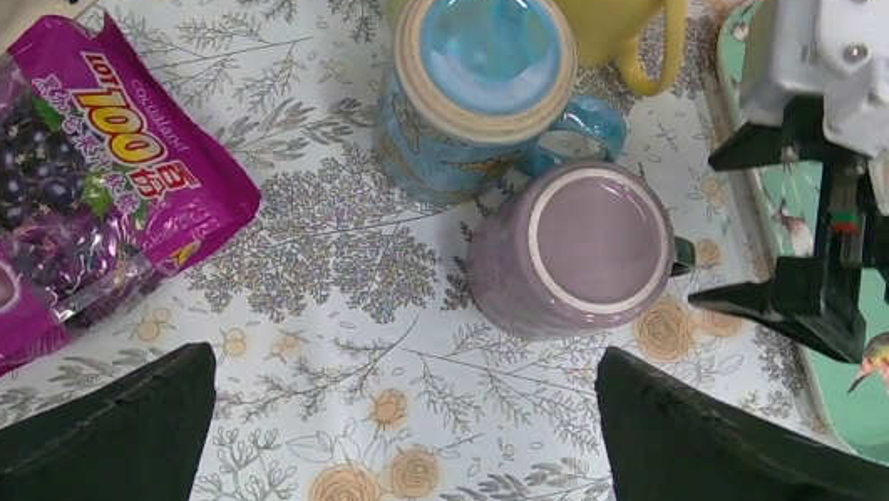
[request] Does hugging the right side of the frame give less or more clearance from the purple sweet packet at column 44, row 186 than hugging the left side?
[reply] More.
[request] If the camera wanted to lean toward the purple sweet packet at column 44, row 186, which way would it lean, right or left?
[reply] Left.
